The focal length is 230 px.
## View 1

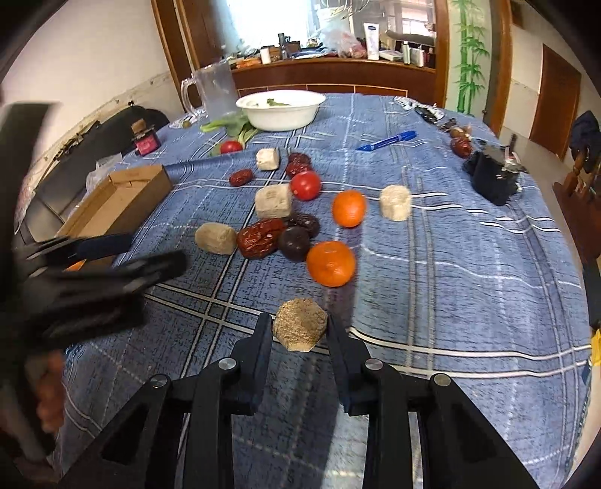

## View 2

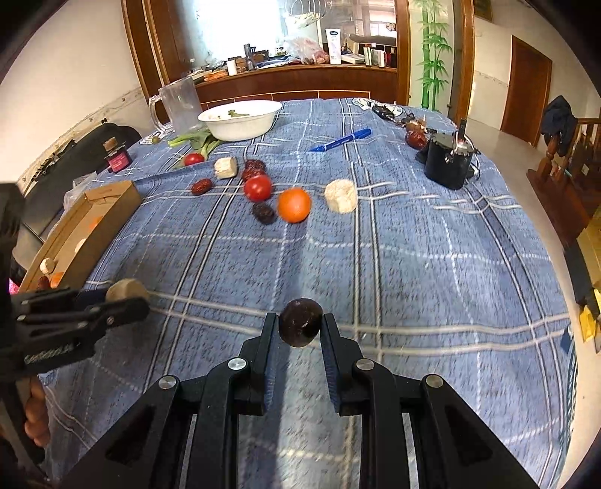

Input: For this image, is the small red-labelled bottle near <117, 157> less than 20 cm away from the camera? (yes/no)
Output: No
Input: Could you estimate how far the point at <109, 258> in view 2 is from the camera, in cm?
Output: About 22.1 cm
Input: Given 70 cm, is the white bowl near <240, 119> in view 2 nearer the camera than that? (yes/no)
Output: Yes
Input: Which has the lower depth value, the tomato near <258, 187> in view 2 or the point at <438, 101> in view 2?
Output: The tomato near <258, 187> in view 2
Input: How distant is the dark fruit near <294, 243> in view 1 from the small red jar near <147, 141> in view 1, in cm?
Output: About 49.5 cm
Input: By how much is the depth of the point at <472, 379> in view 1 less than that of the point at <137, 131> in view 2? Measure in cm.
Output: 96.0 cm
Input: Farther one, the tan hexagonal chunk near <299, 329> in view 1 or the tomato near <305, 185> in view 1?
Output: The tomato
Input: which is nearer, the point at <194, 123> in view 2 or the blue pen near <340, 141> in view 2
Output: The blue pen near <340, 141> in view 2
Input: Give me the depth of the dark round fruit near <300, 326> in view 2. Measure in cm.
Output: About 11.3 cm
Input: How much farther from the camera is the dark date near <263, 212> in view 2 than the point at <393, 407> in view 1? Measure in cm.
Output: 16.0 cm
